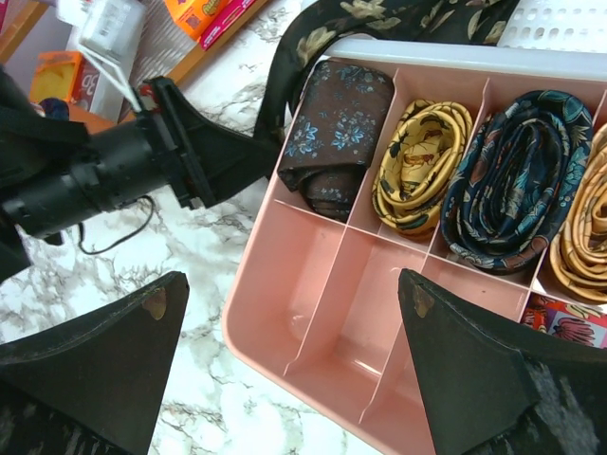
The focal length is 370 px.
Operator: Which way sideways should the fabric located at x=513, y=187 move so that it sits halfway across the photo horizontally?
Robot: Left
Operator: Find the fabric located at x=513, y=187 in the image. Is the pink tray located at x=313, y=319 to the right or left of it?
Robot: Left
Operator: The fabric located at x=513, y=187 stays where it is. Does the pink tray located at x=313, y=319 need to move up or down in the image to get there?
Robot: Up
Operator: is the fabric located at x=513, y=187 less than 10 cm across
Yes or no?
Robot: Yes
